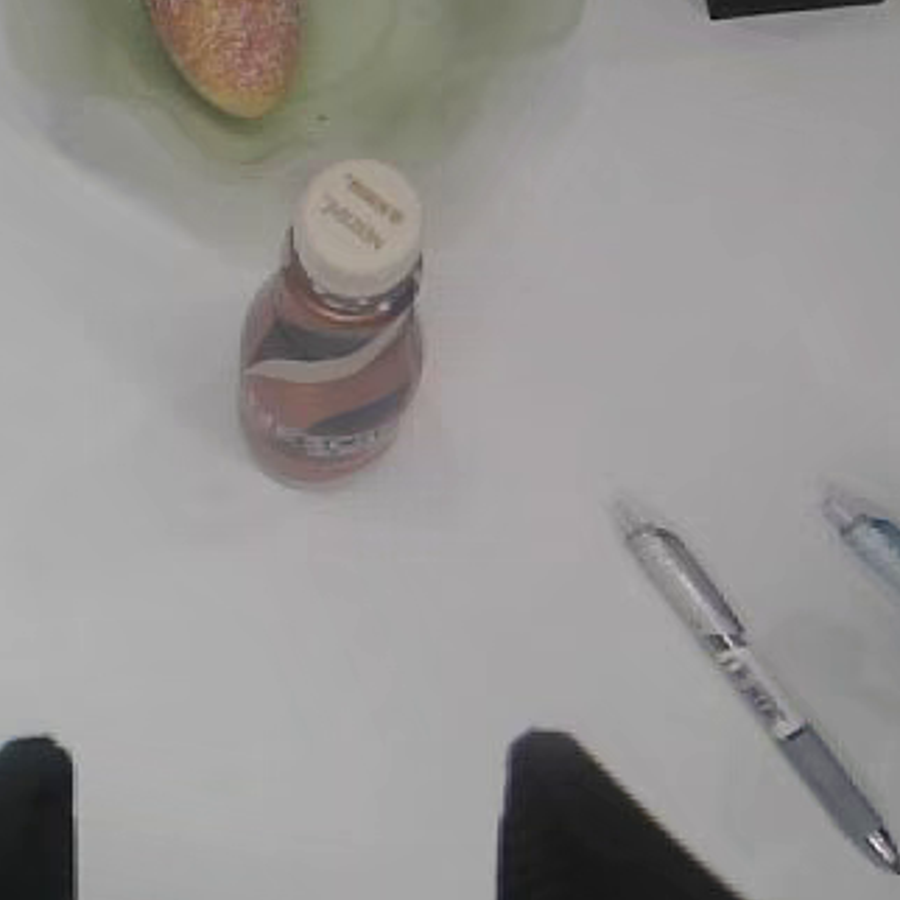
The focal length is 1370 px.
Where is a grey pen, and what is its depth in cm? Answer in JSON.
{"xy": [758, 688], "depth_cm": 47.2}
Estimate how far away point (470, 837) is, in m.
0.46
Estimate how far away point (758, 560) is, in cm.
48.5
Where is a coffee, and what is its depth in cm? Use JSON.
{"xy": [339, 336], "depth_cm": 37.1}
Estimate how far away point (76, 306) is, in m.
0.50
